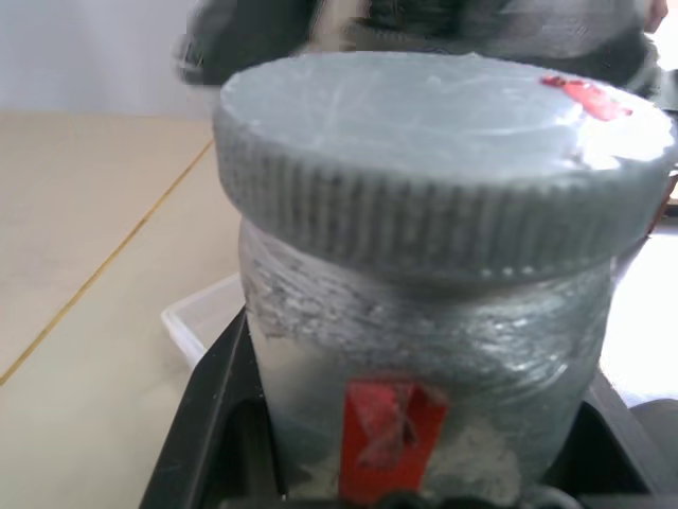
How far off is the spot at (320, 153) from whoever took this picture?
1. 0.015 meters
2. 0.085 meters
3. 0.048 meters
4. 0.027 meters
3.
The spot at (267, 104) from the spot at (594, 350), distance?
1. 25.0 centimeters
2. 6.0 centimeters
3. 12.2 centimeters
2.
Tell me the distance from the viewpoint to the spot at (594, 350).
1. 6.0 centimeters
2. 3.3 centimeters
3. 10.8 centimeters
1.
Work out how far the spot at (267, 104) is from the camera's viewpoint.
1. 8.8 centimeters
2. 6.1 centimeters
2.
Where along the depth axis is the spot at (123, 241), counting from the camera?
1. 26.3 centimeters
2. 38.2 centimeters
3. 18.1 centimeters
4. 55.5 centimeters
2.
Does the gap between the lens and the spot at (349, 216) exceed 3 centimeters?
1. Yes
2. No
1.
